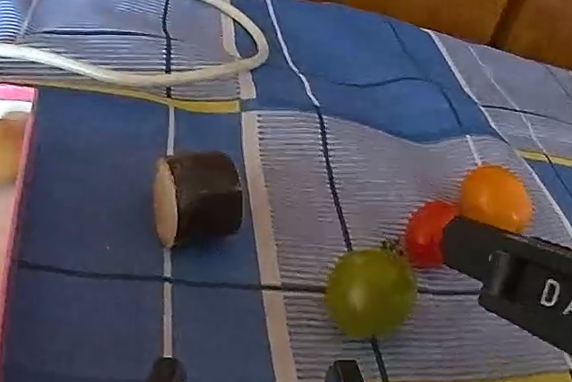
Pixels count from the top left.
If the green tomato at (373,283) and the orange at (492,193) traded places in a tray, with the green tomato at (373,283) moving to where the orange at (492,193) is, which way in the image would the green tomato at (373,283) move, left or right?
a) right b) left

a

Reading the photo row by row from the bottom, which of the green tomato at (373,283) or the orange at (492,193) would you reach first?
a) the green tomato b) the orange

a

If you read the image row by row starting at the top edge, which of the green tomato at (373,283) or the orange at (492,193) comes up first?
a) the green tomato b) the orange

b

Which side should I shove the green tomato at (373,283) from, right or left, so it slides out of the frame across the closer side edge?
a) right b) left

b

